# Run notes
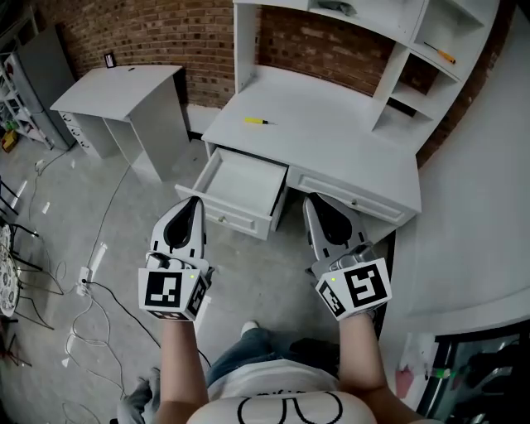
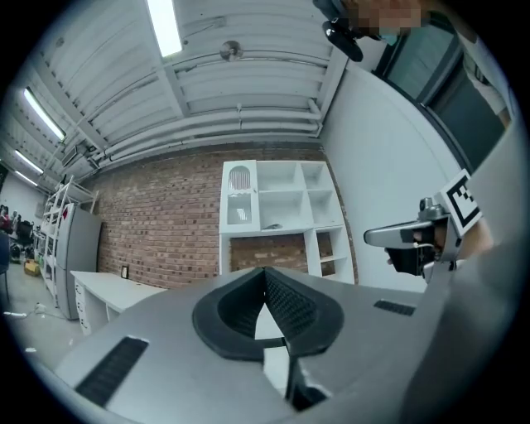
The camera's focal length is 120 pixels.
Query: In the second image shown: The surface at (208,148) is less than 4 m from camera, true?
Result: yep
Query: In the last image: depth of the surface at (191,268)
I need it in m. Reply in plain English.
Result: The depth is 1.05 m.
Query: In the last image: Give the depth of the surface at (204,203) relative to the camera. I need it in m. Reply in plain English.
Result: It's about 1.29 m away.
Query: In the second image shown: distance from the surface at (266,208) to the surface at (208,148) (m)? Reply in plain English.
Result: roughly 1.21 m
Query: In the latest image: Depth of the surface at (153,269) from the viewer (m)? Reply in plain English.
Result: Approximately 0.99 m.
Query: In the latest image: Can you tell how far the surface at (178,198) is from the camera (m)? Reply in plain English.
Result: It's about 1.29 m away.
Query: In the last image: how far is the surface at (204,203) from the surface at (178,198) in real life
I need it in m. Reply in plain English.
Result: Roughly 0.36 m in a straight line.
